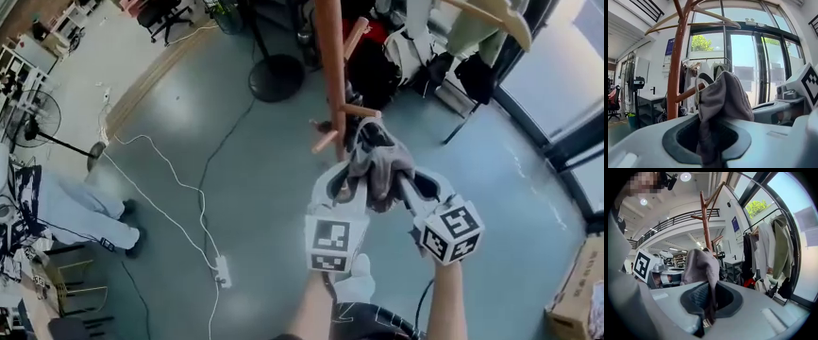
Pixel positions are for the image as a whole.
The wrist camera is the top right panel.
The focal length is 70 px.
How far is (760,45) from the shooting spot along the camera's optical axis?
1.33m

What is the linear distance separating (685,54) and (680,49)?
1415 millimetres

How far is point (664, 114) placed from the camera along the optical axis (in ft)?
3.07

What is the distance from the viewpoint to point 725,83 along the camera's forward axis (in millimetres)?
101

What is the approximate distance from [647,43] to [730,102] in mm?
2760

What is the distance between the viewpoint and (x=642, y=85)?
572 mm

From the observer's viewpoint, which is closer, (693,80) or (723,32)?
(693,80)

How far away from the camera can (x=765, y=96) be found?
4.324ft

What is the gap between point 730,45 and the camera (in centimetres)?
137.6

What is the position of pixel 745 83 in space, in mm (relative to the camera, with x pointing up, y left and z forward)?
(12, -663, 1346)

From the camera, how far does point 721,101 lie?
9.8 centimetres

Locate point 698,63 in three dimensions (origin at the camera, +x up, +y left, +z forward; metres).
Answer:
(0.345, 0.232, 1.066)

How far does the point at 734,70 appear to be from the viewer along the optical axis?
4.499 feet

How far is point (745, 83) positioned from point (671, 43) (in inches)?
73.11

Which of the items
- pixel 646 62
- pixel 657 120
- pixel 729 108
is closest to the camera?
pixel 729 108

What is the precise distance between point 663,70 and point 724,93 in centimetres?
160.0

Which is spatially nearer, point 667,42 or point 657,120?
point 657,120
